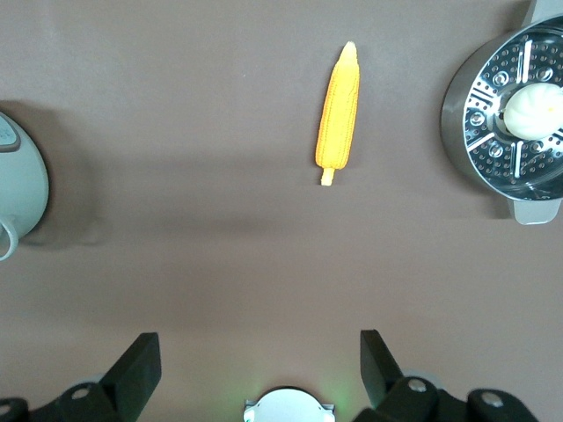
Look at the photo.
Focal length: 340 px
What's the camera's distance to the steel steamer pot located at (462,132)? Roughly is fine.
443 millimeters
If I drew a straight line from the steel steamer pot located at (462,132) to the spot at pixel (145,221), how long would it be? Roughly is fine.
516 millimeters
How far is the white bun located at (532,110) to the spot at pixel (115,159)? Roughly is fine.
637 millimeters
